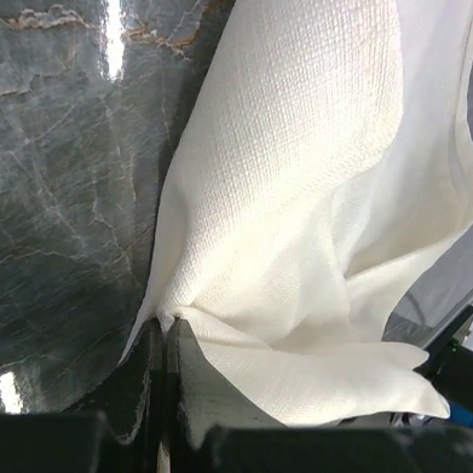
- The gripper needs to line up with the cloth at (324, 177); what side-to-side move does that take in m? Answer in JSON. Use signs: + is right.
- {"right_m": 0.047}
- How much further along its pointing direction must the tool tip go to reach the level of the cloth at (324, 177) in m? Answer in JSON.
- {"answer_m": 0.029}
